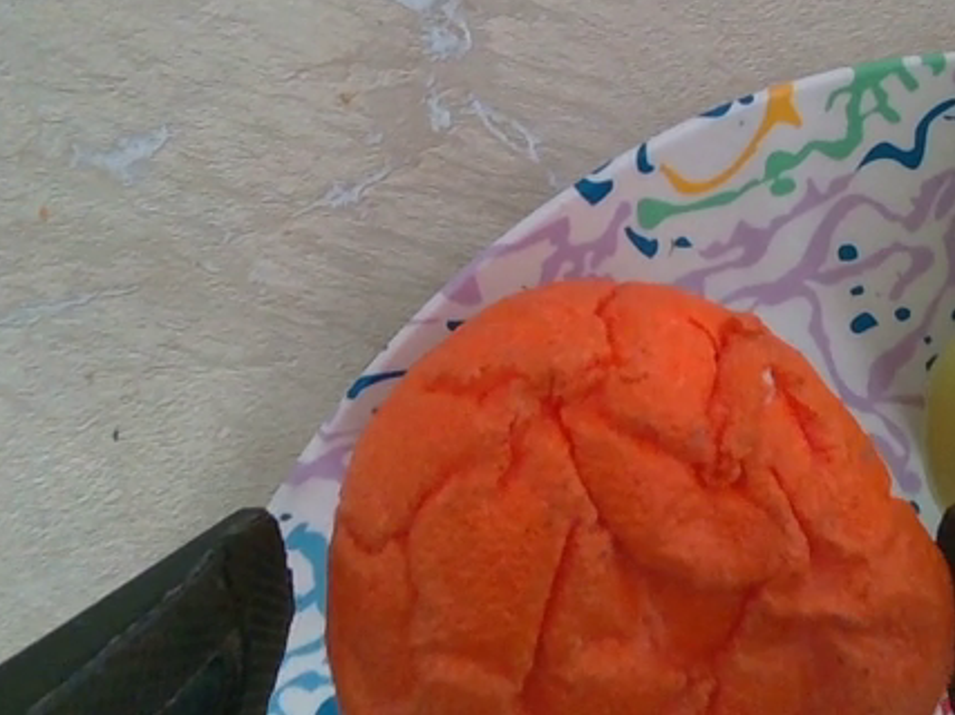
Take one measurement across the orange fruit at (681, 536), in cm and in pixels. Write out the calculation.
Real size ~ 5.3 cm
Edges: (334, 536), (929, 536)
Size in the image = 929 - 334 = 595 px
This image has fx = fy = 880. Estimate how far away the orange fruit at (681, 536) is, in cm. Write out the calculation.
Depth = focal length * real size / size in the image = 880 * 5.3 / 595 = 7.8 cm
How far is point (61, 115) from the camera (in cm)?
12.4
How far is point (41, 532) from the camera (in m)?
0.12
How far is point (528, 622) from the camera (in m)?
0.07
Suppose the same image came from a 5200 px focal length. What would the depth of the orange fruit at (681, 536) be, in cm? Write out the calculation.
Depth = focal length * real size / size in the image = 5200 * 5.3 / 595 = 46.3 cm
